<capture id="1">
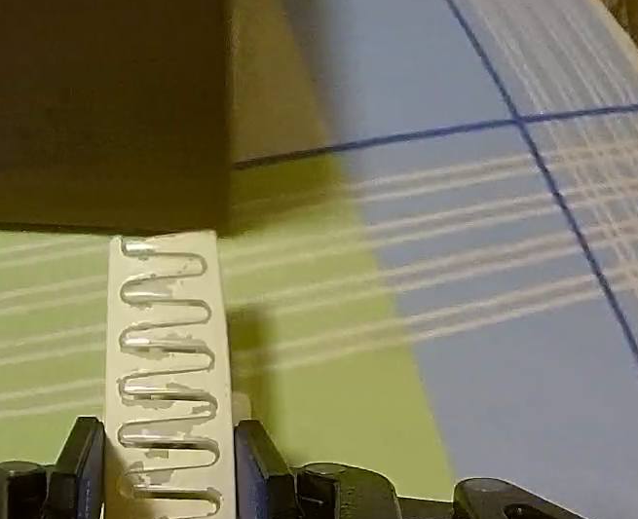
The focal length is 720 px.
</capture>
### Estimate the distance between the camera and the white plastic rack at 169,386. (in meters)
I'd say 0.127 m.

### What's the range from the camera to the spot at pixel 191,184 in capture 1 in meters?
Around 0.203 m.

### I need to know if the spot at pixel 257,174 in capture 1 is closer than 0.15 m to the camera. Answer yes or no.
No.

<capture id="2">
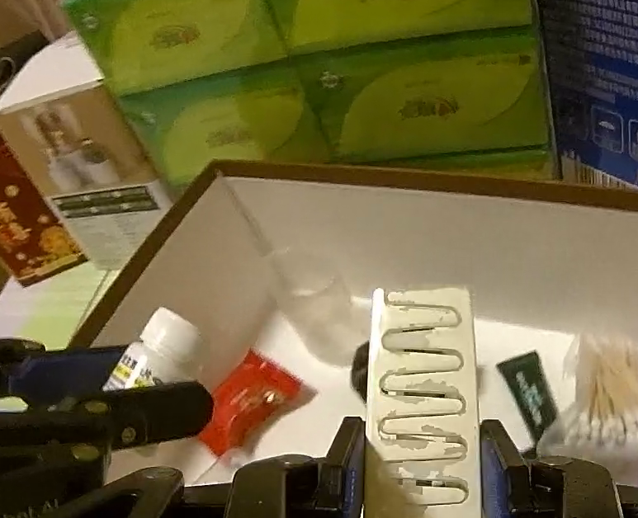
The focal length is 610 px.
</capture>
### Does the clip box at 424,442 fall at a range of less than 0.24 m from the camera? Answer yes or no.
Yes.

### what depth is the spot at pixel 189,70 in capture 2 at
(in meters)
It's about 0.346 m away.

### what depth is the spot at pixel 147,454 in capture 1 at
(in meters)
It's roughly 0.119 m from the lens.

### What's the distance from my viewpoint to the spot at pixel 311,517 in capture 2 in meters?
0.092 m or so.

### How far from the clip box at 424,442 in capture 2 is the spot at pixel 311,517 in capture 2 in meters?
Approximately 0.036 m.

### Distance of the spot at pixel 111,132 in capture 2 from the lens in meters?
Depth: 0.397 m.

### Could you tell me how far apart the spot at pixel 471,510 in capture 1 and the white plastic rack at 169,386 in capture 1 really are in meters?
Somewhere around 0.063 m.

